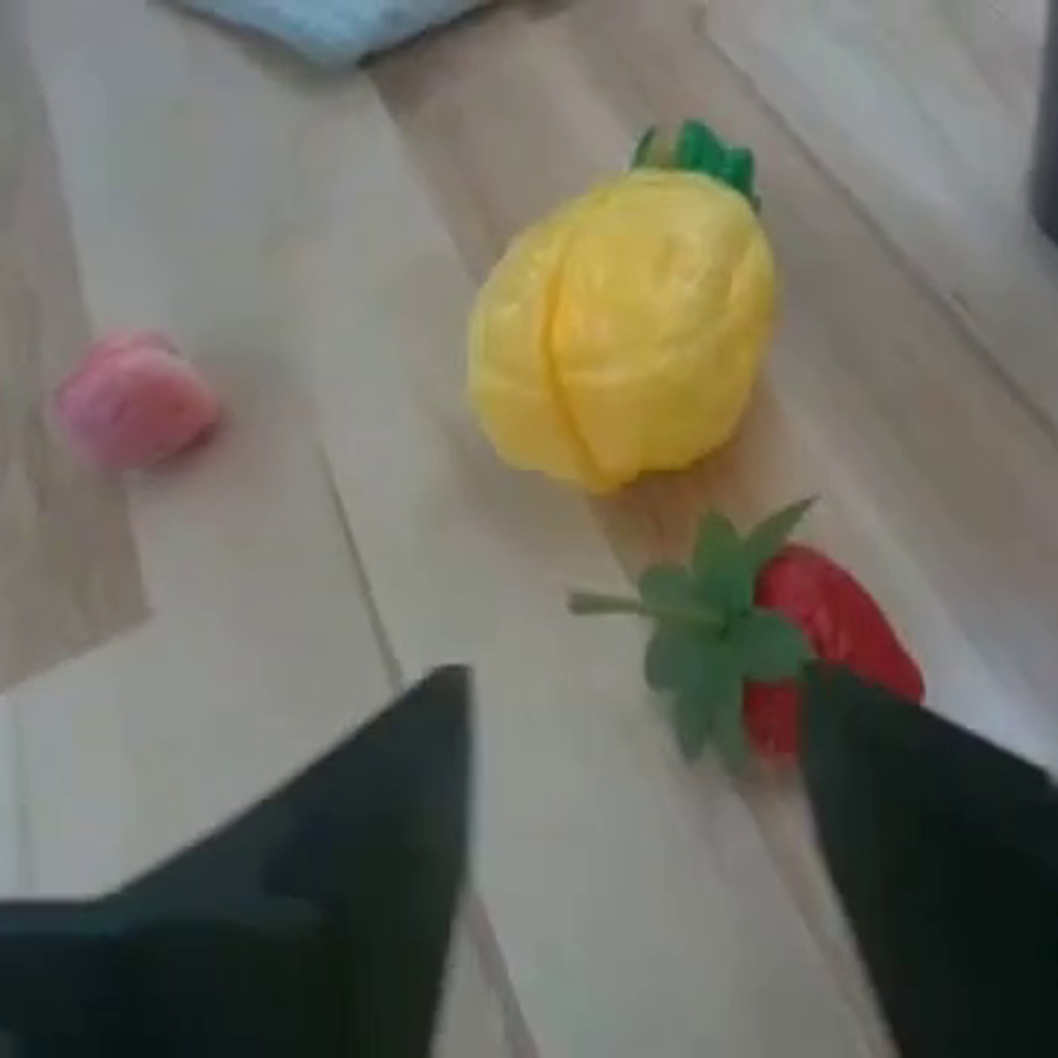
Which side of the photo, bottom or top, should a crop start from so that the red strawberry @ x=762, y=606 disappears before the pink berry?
bottom

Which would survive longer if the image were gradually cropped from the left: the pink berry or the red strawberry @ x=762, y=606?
the red strawberry

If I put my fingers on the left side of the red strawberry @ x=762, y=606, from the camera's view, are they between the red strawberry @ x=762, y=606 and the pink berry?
yes

